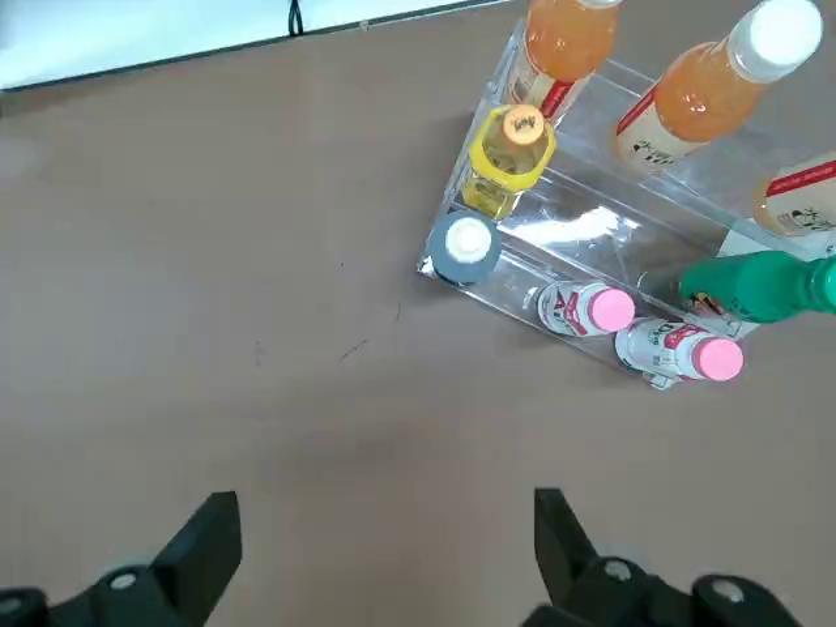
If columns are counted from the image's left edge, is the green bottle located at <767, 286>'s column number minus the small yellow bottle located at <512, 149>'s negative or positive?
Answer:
positive
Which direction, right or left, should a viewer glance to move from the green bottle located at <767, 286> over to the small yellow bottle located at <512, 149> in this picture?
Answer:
left
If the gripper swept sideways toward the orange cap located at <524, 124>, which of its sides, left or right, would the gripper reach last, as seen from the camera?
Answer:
right
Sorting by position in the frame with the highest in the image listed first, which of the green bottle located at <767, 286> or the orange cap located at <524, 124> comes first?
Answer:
the orange cap
